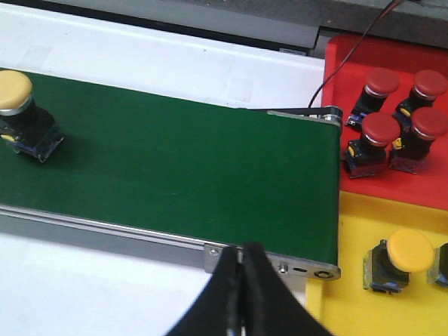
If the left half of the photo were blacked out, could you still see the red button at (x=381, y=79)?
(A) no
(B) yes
(B) yes
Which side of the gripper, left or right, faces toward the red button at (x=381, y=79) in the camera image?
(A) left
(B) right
(B) right
